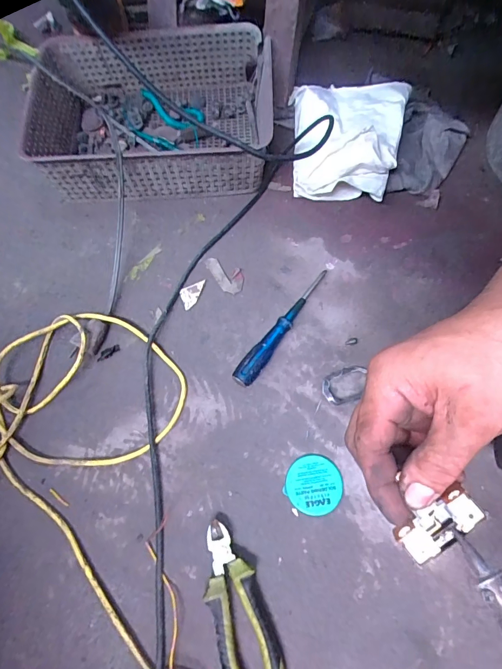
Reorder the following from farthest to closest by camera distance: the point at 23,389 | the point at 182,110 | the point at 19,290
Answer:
the point at 182,110 → the point at 19,290 → the point at 23,389

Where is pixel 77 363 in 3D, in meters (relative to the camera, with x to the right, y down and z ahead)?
(-0.218, 0.036, 0.484)

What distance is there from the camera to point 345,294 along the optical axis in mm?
533

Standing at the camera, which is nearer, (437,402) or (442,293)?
(437,402)

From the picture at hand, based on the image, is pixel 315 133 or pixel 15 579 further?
pixel 315 133

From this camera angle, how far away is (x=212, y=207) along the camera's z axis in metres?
0.59

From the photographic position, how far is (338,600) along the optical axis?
1.314 feet

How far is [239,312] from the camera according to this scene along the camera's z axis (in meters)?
0.52

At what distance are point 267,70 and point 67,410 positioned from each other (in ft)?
1.75

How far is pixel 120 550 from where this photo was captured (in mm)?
423

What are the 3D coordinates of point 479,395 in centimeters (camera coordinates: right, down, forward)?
(10.8, 2.9, 18.3)

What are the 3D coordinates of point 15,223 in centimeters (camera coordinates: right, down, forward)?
(-35.7, -16.9, 58.6)

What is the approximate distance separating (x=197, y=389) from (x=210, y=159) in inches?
12.18

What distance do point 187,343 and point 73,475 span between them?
0.21 meters

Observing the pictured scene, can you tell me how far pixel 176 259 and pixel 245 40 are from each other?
35.0cm

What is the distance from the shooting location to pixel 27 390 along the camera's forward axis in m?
0.49

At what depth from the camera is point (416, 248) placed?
55.8 cm

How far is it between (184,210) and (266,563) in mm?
483

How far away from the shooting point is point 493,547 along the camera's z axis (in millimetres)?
425

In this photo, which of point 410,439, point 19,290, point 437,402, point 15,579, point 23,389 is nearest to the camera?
point 437,402

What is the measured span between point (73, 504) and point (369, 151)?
59.0cm

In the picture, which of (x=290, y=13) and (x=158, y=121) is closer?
(x=290, y=13)

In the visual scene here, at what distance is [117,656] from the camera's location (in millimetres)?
388
